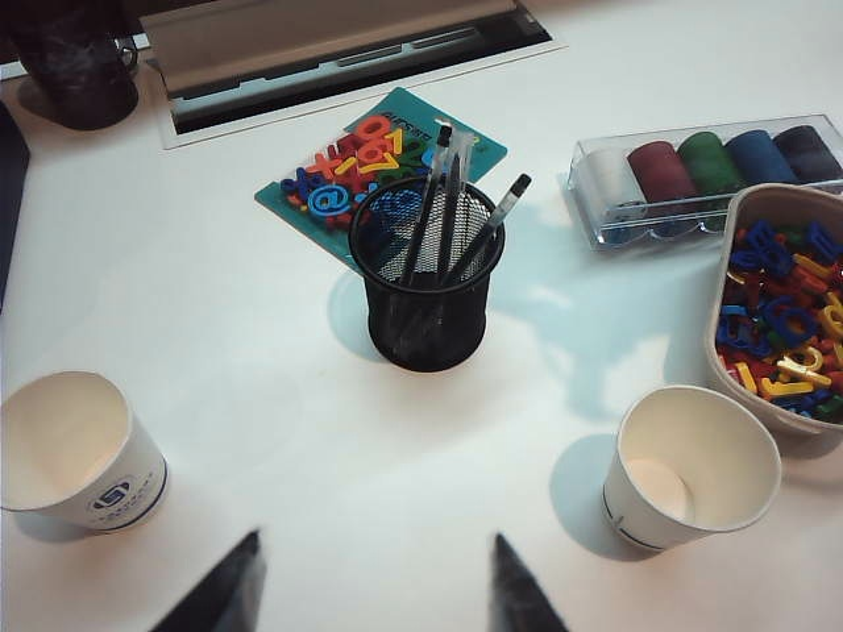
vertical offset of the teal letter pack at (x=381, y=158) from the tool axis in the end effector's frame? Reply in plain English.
Shift 46 millimetres down.
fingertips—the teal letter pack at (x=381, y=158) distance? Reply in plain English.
It measures 440 millimetres.
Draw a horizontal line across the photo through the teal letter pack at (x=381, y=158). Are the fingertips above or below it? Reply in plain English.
In the photo, the fingertips are below the teal letter pack at (x=381, y=158).
